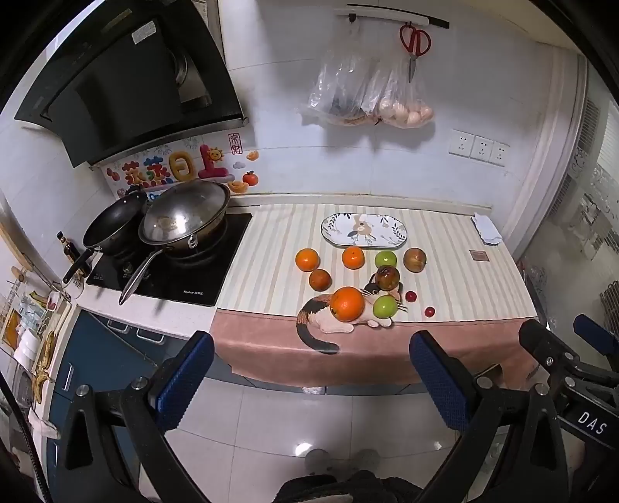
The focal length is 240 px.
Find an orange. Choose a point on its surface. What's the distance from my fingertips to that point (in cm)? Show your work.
Where the fingertips would meet: at (310, 326), depth ≈ 13.1 cm
Orange: at (347, 301), depth ≈ 52.0 cm
Forward = object depth − fingertip depth = 52.0 − 13.1 = 38.9 cm
Right of the fingertips ≈ 8.0 cm
Down from the fingertips ≈ 4.6 cm
Distance = √(forward² + right² + down²) = √(38.9² + 8.0² + 4.6²) = 40.0 cm
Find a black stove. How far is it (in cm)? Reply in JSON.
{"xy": [194, 278], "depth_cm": 65.9}
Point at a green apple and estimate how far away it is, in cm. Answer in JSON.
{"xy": [385, 306], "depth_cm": 53.1}
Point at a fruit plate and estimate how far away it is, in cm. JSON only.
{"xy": [342, 229], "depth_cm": 75.8}
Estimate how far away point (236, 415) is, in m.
1.04
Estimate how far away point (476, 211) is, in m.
0.79
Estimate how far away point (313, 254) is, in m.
0.65
